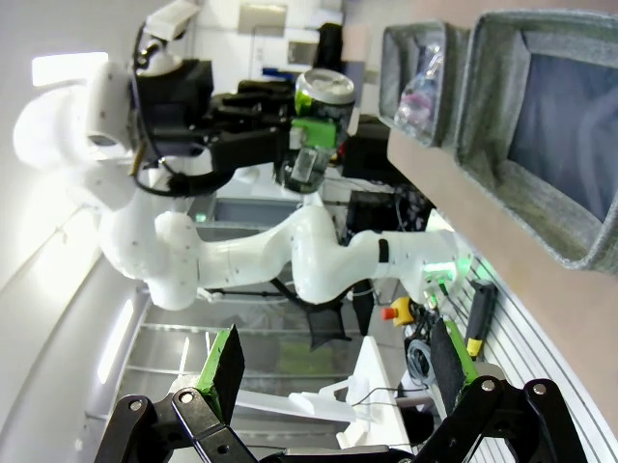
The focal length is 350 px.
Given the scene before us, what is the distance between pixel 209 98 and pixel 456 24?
520 mm

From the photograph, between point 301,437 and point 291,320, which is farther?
point 291,320

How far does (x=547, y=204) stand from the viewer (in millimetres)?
353

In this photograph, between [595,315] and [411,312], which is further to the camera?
[411,312]

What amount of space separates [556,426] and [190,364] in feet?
11.129

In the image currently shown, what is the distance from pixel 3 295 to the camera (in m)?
1.432

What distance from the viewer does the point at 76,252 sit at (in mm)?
2270

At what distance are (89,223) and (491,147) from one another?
112.03 inches

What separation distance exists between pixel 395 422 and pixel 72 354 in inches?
95.46

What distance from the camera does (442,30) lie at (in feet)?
1.469

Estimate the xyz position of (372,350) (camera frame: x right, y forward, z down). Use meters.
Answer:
(0.202, 1.074, 0.353)

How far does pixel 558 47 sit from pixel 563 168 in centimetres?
14.9

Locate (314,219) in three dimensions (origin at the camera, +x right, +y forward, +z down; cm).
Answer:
(1.3, 77.7, -4.2)

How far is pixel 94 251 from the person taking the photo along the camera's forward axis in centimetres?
255.2

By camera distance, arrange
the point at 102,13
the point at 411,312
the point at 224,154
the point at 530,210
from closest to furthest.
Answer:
the point at 224,154, the point at 530,210, the point at 411,312, the point at 102,13

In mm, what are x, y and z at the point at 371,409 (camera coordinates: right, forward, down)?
(196, 1009, 531)

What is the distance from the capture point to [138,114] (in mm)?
276

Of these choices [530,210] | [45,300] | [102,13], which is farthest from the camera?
[102,13]

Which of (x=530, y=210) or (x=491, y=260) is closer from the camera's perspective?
(x=530, y=210)

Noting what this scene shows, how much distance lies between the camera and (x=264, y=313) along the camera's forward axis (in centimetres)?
377.6

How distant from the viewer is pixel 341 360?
3.442 m

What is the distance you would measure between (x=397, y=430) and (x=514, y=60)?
2.892 feet

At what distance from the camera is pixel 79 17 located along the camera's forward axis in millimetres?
1932
